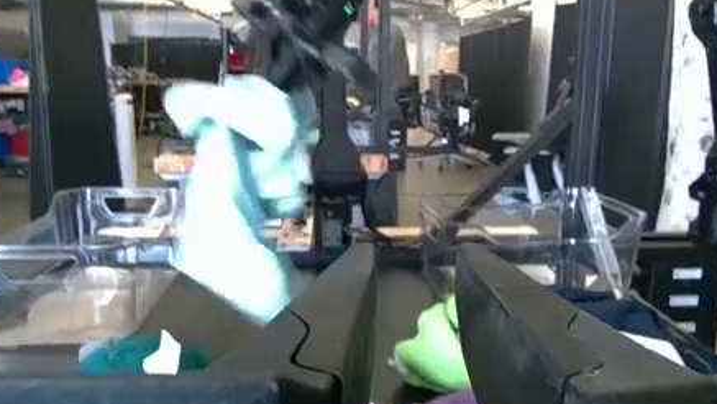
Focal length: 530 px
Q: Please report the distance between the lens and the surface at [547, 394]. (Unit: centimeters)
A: 6.7 centimeters
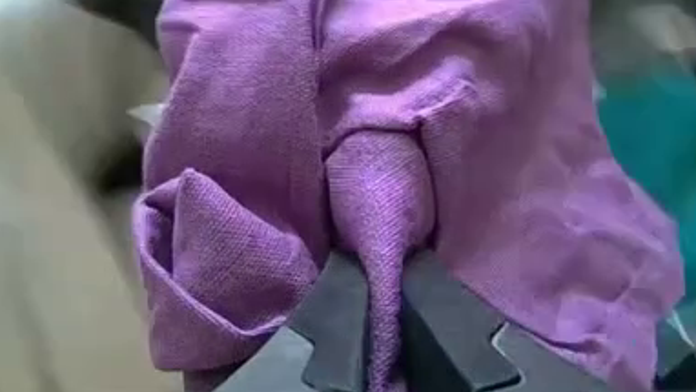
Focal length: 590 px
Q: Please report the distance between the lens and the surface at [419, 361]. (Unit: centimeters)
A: 7.9 centimeters
